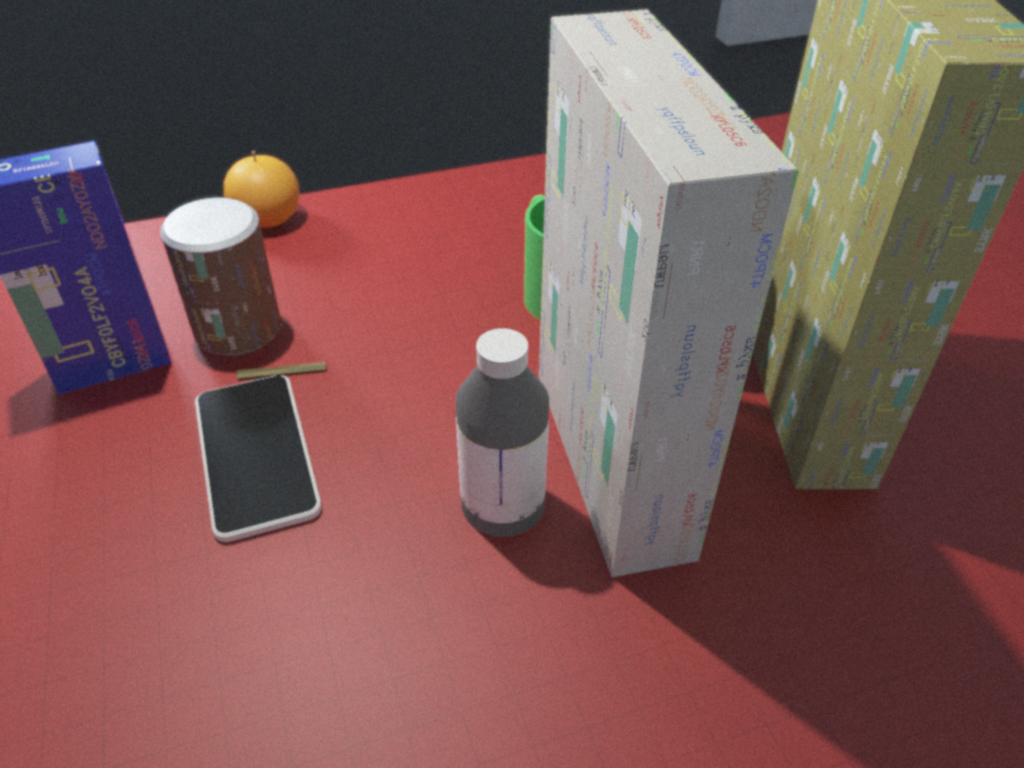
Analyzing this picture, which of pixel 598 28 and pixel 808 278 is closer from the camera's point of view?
pixel 598 28

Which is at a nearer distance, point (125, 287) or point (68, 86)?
point (125, 287)

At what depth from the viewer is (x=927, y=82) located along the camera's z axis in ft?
1.372

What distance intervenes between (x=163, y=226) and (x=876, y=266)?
1.671 feet

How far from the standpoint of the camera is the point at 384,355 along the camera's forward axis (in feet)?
2.345

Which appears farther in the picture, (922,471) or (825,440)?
(922,471)

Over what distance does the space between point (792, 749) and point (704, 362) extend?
22.3cm

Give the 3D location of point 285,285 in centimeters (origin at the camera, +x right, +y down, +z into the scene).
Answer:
(-20.9, -9.1, 78.6)

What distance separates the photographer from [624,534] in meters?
0.525

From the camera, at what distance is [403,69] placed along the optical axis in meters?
2.961

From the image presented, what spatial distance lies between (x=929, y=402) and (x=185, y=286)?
0.593m

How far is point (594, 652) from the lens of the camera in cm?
51.5

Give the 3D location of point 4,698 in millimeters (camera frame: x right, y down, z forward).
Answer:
(-293, 181, 492)

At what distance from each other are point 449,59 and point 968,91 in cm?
283.9

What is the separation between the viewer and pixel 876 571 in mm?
559

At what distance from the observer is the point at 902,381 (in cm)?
53.8

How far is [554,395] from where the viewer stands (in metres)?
0.646
